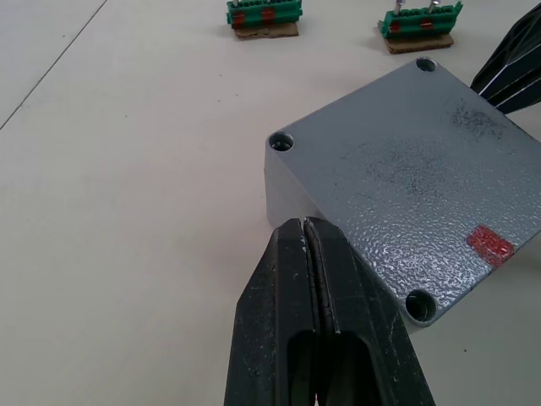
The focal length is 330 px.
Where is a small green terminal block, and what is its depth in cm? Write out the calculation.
Pixel: (416, 21)
Edge pixels: (381, 27), (457, 16)
Span in the image = √((457 − 381)² + (27 − 16)²) = 77 px
Actual span ≈ 4.6 cm
Distance from the camera = focal length × actual span ÷ span in the image = 330 × 4.6 ÷ 77 = 19.7 cm
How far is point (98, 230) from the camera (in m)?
0.153
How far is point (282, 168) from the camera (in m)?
0.105
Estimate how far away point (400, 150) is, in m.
0.107
